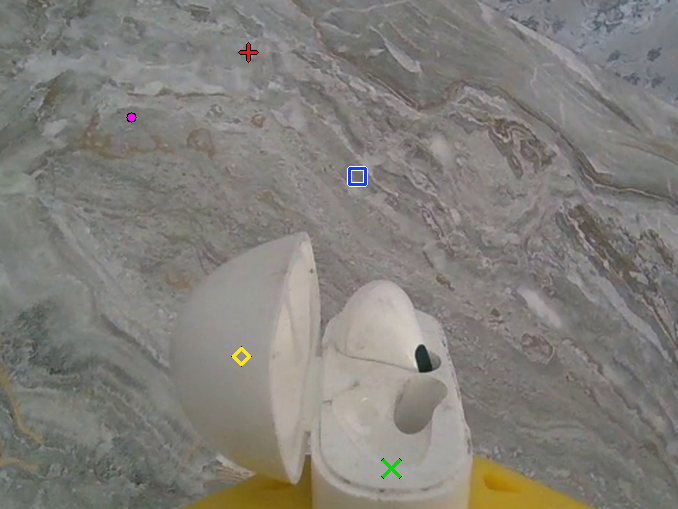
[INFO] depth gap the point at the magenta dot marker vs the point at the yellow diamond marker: 20.1 cm
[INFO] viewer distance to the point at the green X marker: 6.1 cm
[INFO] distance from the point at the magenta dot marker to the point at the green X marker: 24.3 cm
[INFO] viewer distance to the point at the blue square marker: 29.9 cm
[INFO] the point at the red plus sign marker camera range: 31.1 cm
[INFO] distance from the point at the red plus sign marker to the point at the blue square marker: 9.1 cm
